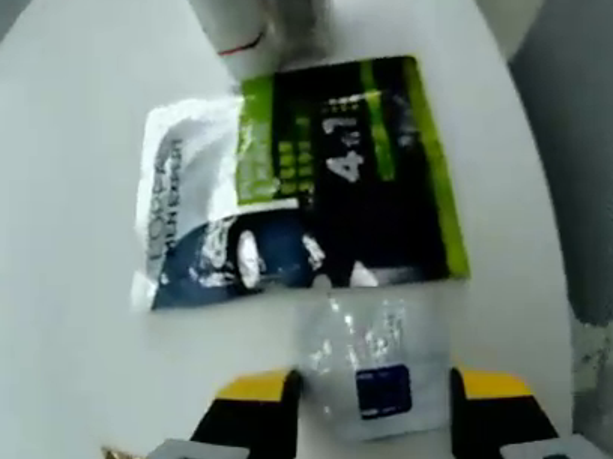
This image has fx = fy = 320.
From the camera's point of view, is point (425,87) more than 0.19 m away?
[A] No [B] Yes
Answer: A
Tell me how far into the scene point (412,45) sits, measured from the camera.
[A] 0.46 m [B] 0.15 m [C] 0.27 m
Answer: B
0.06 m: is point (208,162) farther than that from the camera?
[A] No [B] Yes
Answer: B
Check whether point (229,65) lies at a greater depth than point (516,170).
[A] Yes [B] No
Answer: A
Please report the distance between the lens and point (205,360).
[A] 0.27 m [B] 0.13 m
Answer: B
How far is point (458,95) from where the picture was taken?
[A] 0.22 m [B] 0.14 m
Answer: B
